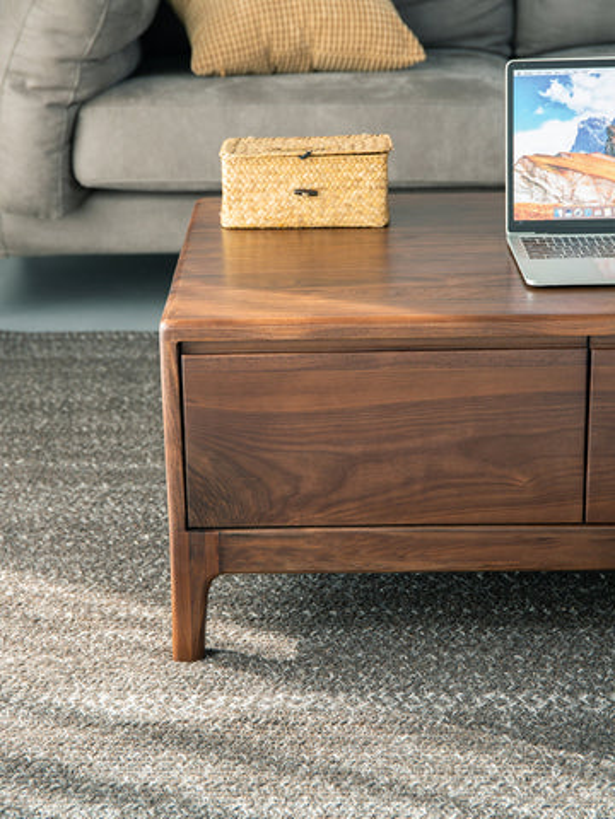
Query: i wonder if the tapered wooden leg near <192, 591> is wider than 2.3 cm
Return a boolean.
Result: True
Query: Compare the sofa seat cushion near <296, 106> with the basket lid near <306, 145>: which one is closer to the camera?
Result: Going with the basket lid.
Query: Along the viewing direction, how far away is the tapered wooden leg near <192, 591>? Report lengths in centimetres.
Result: Close to 193.2 cm.
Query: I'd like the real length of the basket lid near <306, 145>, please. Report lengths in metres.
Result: Best guess, 0.214 m.
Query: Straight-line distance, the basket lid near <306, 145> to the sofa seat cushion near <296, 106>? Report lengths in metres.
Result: About 0.745 m.
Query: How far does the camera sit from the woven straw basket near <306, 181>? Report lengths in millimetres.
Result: Around 2144 mm.
